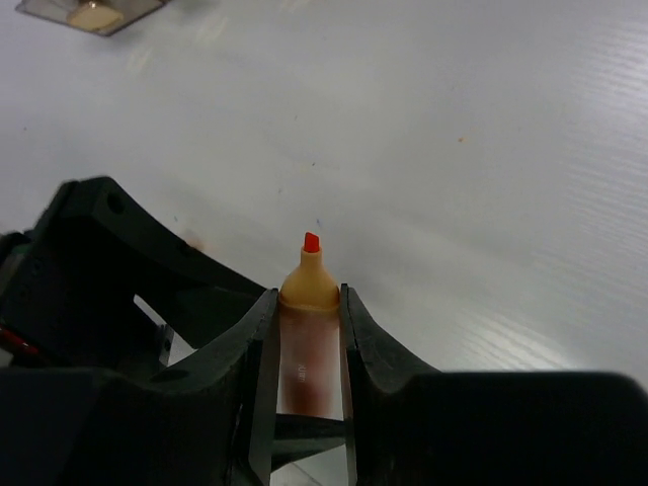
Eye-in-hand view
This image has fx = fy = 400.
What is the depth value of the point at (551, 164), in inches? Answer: 7.6
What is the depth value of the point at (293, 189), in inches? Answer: 10.5
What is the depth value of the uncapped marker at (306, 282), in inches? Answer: 5.4
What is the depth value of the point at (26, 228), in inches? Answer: 17.5
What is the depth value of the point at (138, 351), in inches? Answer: 6.4
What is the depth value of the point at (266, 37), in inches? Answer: 10.2
